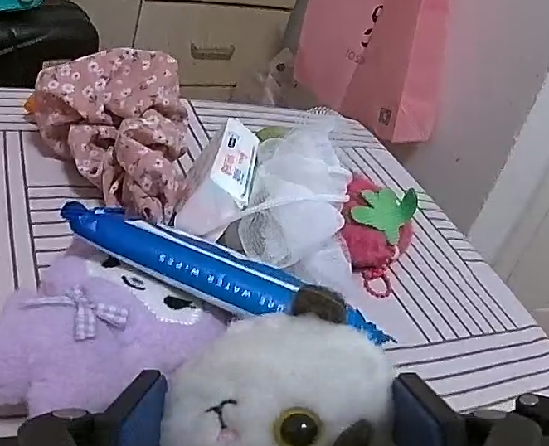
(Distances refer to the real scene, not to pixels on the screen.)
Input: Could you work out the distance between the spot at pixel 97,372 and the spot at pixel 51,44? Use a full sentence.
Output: As the crow flies, the spot at pixel 97,372 to the spot at pixel 51,44 is 78.2 cm.
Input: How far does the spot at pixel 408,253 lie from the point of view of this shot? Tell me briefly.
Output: The depth of the spot at pixel 408,253 is 36.7 cm.
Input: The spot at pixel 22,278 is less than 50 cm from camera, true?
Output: Yes
